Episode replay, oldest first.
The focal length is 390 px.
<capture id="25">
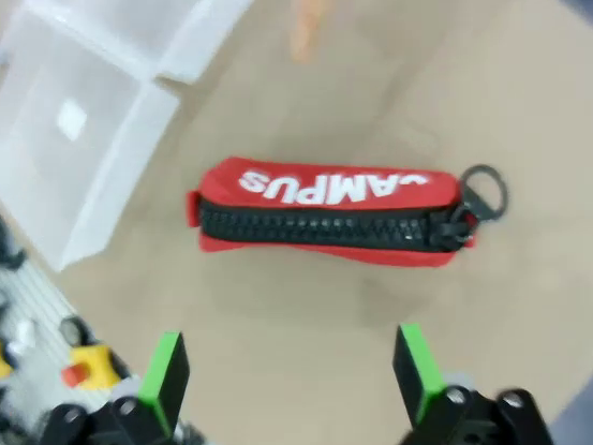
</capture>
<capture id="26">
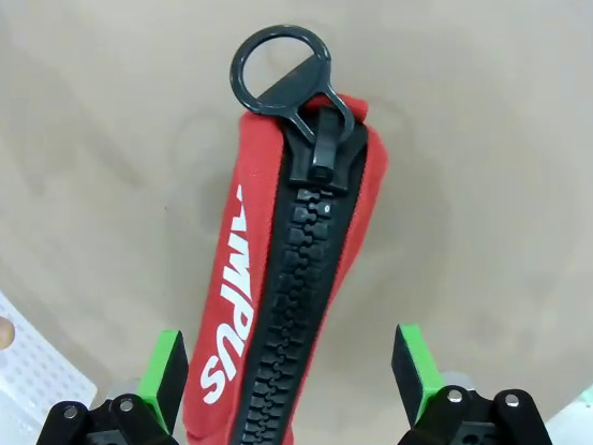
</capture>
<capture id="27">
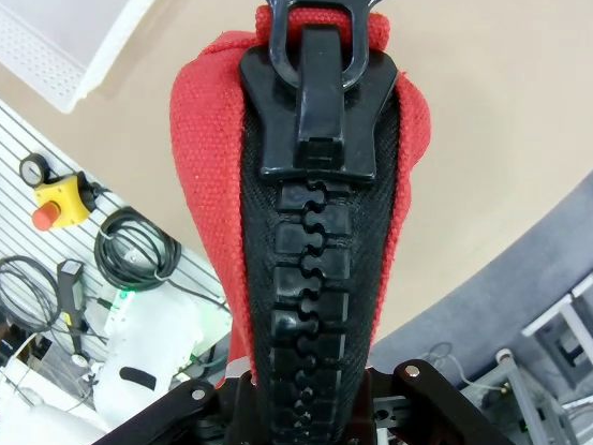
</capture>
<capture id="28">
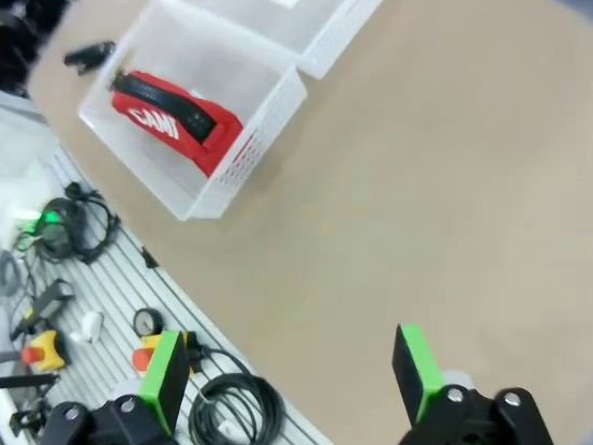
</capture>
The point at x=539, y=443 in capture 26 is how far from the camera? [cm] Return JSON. {"estimate_cm": 7.0}
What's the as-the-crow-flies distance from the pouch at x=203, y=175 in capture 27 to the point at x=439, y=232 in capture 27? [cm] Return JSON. {"estimate_cm": 42.4}
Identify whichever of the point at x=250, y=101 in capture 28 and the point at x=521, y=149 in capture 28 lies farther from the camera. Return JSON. {"estimate": "point at x=250, y=101 in capture 28"}
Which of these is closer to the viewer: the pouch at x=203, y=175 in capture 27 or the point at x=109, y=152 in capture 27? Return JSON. {"estimate": "pouch at x=203, y=175 in capture 27"}
